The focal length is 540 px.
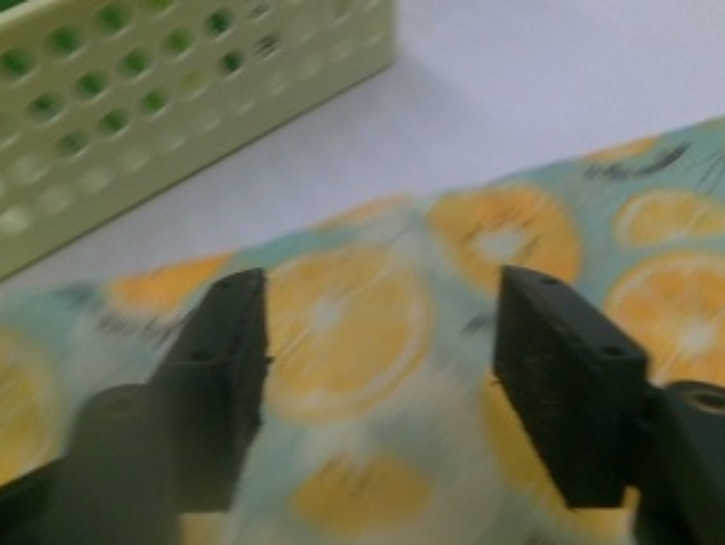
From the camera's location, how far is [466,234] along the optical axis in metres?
0.169

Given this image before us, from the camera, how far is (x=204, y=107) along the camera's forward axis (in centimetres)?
19.3

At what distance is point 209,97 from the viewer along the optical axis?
0.191m

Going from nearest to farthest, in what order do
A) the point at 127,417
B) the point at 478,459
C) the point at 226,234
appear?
the point at 127,417 < the point at 478,459 < the point at 226,234

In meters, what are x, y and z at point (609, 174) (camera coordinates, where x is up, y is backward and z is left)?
(0.032, -0.182, -0.082)

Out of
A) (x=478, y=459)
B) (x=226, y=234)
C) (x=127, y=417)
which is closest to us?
(x=127, y=417)

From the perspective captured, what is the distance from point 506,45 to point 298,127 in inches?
3.81

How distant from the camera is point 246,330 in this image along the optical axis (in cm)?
7.9

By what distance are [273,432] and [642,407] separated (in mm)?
91

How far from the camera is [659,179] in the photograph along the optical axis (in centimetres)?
17.8

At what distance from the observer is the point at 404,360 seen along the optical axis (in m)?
0.146

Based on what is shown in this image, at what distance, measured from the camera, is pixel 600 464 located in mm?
74

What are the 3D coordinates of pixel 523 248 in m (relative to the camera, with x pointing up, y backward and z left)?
(0.007, -0.166, -0.048)

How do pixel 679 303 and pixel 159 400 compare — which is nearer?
pixel 159 400

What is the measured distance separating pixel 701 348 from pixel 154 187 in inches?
7.27

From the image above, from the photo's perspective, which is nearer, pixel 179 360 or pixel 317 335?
pixel 179 360

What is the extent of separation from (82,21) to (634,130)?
185 mm

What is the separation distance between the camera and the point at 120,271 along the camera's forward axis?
188 mm

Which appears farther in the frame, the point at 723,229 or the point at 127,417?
the point at 723,229

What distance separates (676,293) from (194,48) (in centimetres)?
16.6

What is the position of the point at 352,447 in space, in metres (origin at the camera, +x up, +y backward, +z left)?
(-0.043, -0.132, 0.003)

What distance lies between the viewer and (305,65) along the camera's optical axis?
0.687 ft

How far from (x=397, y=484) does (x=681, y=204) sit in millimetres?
123
